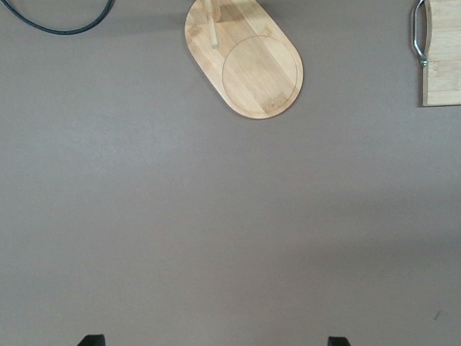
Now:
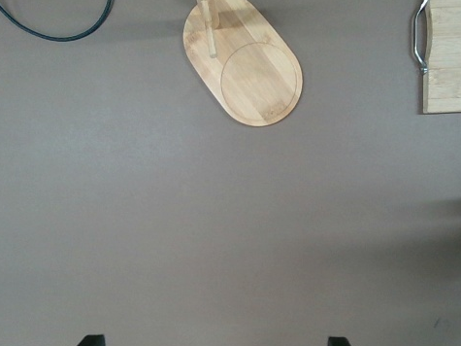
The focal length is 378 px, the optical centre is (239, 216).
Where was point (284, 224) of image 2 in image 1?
[285, 216]
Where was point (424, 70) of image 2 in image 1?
[424, 63]
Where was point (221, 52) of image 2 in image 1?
[223, 46]
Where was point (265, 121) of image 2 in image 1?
[266, 114]
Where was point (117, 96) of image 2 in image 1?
[120, 89]
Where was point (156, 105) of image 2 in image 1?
[158, 98]
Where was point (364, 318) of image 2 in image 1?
[364, 310]
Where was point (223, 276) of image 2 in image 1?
[224, 268]
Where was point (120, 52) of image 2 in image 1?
[123, 46]
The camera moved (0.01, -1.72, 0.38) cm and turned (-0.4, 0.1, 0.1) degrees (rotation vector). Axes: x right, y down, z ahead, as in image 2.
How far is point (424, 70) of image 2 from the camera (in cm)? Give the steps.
Match in image 1: (424, 63)
Lens distortion: small
Without the rotation = (424, 63) rotated by (0.4, -0.1, -0.1) degrees = (423, 60)
Parallax in y = 60 − 70 = -10 px
Pixels from centre = 60 − 216 = -156 px
Depth = (focal length × move down − pixels from centre × move ahead) ÷ parallax = (378 × (-1.72) − (-156) × 0.38) ÷ (-10) = (-650.16 − (-59.28)) ÷ (-10) = -590.88 ÷ (-10) = 59.1 cm
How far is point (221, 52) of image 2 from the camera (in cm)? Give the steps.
Match in image 1: (223, 46)
Lens distortion: small
Without the rotation = (223, 46) rotated by (0.4, -0.1, -0.1) degrees = (222, 43)
Parallax in y = 43 − 52 = -9 px, too small to triangulate
Depth by eye ≈ 58.9 cm
